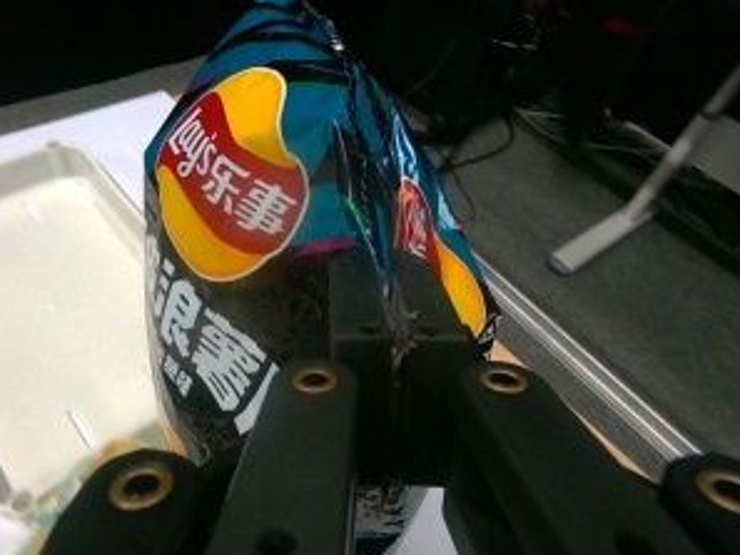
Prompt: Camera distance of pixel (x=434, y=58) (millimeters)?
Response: Close to 1526 millimeters.

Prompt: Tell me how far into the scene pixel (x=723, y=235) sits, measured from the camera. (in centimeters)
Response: Close to 172.7 centimeters.

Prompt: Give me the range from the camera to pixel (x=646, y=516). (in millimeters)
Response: I'd estimate 53 millimeters.

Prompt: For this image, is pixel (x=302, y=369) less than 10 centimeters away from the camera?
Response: yes

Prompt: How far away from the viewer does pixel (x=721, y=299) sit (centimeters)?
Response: I'd estimate 154.4 centimeters.

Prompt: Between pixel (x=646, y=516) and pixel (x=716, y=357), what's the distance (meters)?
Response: Estimated: 1.589 meters.

